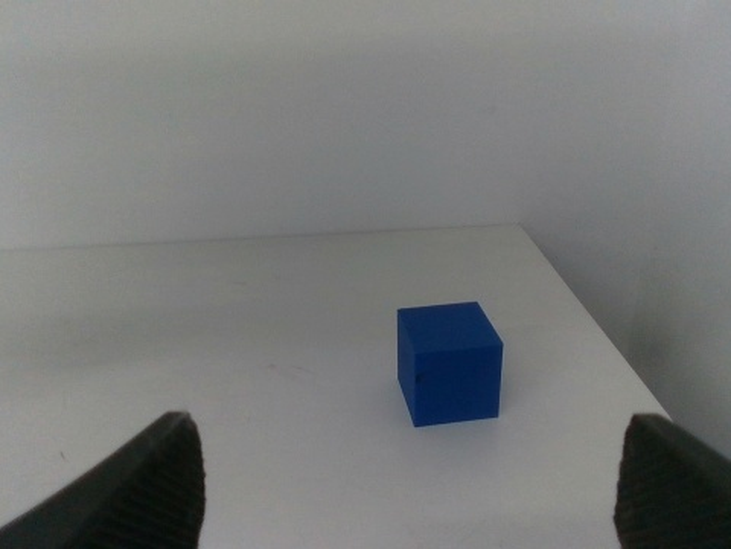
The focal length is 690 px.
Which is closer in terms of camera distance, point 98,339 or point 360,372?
point 360,372

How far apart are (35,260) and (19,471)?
29.4 cm

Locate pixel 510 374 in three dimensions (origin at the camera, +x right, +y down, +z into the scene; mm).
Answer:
(95, 65, 447)

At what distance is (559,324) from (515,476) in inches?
6.78

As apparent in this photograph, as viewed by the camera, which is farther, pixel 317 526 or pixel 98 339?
pixel 98 339

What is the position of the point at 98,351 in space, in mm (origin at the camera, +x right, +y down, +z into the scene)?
(-185, 53, 483)

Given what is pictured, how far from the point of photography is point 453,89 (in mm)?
616

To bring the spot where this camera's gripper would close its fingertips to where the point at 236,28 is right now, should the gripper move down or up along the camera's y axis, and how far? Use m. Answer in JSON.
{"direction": "up", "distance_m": 0.236}

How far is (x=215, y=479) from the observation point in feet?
1.202

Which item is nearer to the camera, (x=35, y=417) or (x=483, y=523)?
(x=483, y=523)

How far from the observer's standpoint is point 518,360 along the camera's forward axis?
462 millimetres

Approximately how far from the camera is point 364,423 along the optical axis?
40.6 centimetres

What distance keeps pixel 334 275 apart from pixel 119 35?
0.264 metres

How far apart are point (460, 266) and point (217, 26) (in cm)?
28.7

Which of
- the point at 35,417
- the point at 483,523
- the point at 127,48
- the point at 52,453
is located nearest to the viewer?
the point at 483,523

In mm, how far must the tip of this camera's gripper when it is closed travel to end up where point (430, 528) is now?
233

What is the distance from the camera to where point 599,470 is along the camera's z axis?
0.364 metres

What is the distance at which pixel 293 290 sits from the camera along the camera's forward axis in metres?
0.560

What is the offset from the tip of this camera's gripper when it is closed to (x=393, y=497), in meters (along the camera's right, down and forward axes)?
(0.006, 0.082, 0.232)

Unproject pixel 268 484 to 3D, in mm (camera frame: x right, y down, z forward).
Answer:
(-50, 109, 362)

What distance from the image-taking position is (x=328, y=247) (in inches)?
25.16

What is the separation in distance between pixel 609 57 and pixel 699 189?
0.466 feet

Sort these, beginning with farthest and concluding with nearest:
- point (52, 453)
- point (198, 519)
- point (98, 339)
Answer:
point (98, 339) > point (52, 453) > point (198, 519)

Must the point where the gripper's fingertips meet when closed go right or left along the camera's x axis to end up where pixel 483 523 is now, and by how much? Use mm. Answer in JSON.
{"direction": "right", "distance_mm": 48}

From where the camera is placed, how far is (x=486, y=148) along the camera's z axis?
2.112 feet

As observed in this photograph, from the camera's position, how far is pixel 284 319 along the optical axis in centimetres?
51.9

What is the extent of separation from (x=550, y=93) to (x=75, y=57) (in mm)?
412
